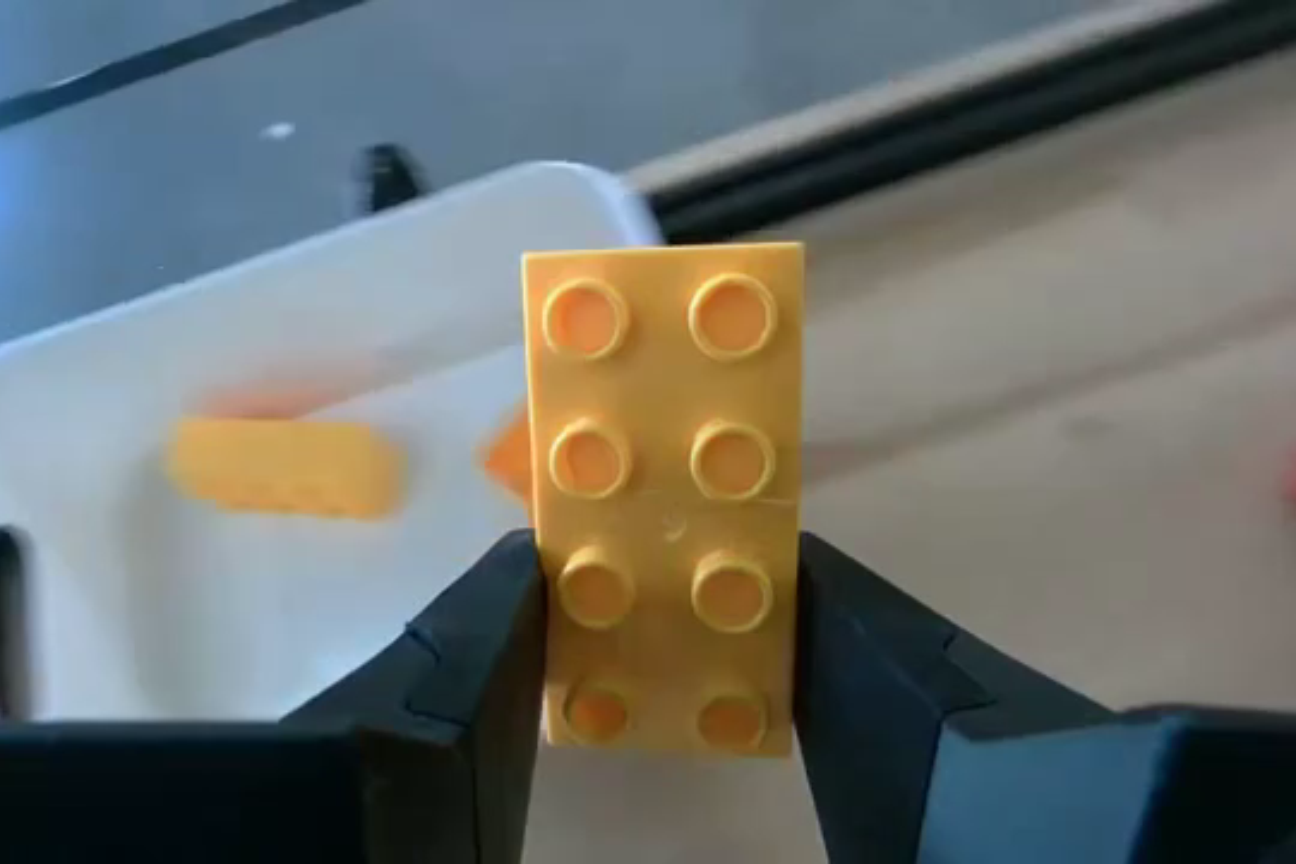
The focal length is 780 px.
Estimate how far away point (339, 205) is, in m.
1.33
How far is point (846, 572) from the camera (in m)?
0.09
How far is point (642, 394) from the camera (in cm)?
8.8
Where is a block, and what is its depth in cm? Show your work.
Pixel: (663, 325)
Edges: (663, 248), (663, 750)
Span in pixels = 750 - 248 = 502 px
Real span ~ 5.9 cm
Distance = focal length * real span / span in pixels = 780 * 5.9 / 502 = 9.2 cm
